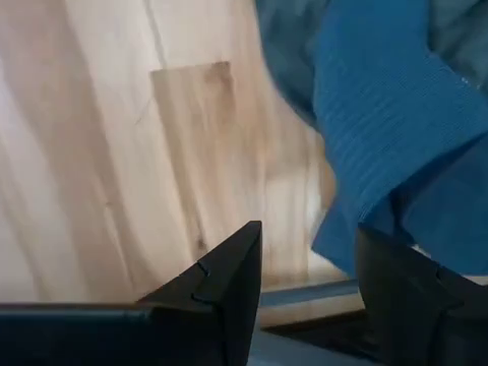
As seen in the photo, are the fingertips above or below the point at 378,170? Below.
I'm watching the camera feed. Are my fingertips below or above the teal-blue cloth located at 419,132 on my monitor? Below.
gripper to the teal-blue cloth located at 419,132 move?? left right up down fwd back Right: 5.2 centimetres / up: 2.8 centimetres / forward: 4.9 centimetres.
